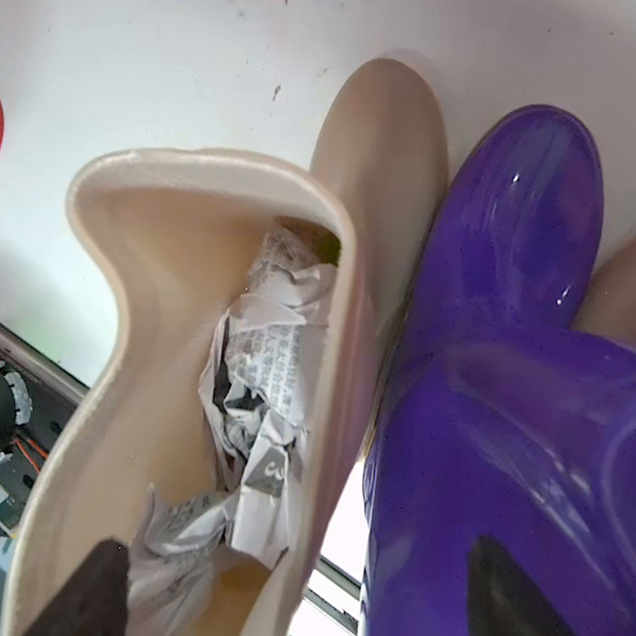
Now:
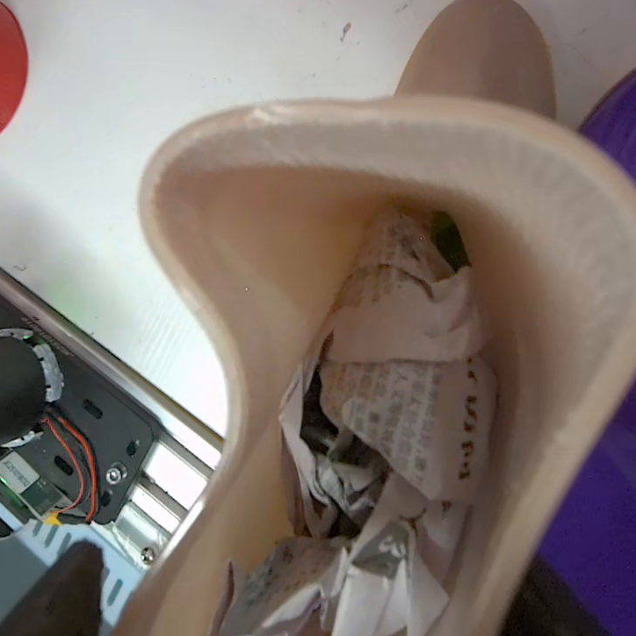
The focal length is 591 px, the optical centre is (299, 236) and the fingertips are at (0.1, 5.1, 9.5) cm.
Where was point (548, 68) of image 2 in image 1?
[439, 119]
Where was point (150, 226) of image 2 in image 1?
[78, 230]
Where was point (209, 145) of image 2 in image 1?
[110, 170]
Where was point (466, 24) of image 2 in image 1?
[367, 85]
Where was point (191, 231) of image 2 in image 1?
[107, 234]
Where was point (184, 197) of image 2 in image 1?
[98, 208]
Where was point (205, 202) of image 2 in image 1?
[114, 212]
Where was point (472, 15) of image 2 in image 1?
[372, 78]
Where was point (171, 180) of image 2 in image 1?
[85, 194]
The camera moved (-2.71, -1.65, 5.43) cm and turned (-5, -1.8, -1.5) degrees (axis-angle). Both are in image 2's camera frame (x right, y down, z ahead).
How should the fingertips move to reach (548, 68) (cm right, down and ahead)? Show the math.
In image 1: (439, 119)
Lens distortion: small
Without the rotation = (439, 119) rotated by (5, 1.8, 1.5) degrees = (466, 67)
Shift in x = 466 - 548 = -82 px
Pixels from centre = 466 - 299 = 167 px
Depth = (focal length * move right - pixels from centre * move ahead) / shift = (591 * (-2.71) - 167 * 5.43) / (-82) = (-1601.61 - 906.81) / (-82) = -2508.42 / (-82) = 30.6 cm
Right of the camera ~ 12.9 cm
Down from the camera ~ -8.1 cm
From the fingertips = (right, down, depth) - fingertips = (12.9, -8.1, 30.6) - (0.1, 5.1, 9.5) = (12.8, -13.2, 21.1) cm
Between the fingers? no
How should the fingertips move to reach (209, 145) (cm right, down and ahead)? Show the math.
In image 1: (110, 170)
Lens distortion: small
Without the rotation = (110, 170) rotated by (5, 1.8, 1.5) degrees = (130, 113)
Shift in x = 130 - 209 = -79 px
Pixels from centre = 130 - 299 = -169 px
Depth = (focal length * move right - pixels from centre * move ahead) / shift = (591 * (-2.71) - (-169) * 5.43) / (-79) = (-1601.61 - (-917.67)) / (-79) = -683.94 / (-79) = 8.7 cm
Right of the camera = (x - centre x) * depth / focal length = (209 - 299) * 8.7 / 591 = -1.3 cm
Down from the camera = (y - centre y) * depth / focal length = (145 - 236) * 8.7 / 591 = -1.3 cm
From the fingertips = (right, down, depth) - fingertips = (-1.3, -1.3, 8.7) - (0.1, 5.1, 9.5) = (-1.4, -6.4, -0.8) cm
Between the fingers? no
